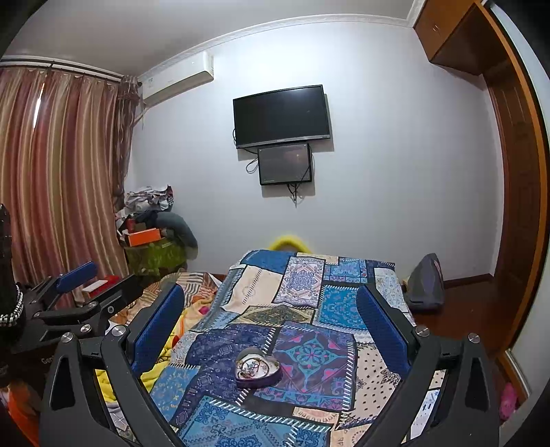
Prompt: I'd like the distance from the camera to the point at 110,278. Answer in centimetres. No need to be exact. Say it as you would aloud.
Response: One hundred twelve centimetres

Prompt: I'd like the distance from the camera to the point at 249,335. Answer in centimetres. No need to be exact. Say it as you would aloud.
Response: Fifty centimetres

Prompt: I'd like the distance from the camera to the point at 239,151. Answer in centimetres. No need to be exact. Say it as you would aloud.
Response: One hundred sixty-seven centimetres

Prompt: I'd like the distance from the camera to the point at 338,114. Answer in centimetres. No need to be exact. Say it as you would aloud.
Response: One hundred forty centimetres

